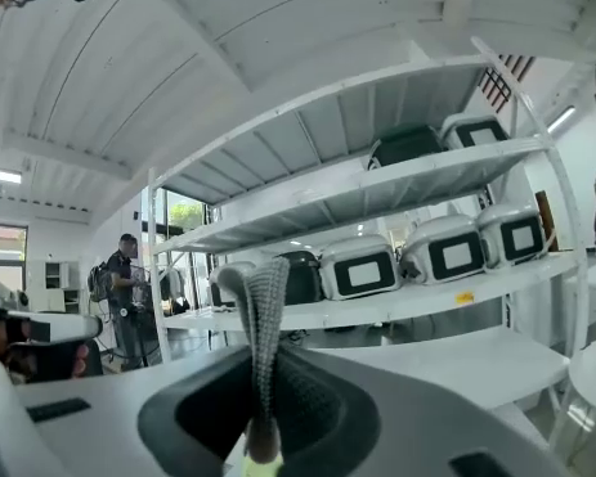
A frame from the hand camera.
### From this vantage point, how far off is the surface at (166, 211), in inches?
174.6 inches

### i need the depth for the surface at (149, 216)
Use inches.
37.9 inches

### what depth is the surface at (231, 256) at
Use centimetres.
149.8 centimetres

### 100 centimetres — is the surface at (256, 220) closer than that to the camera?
yes

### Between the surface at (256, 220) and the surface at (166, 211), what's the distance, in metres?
5.029 metres

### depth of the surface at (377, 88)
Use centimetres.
71.0 centimetres

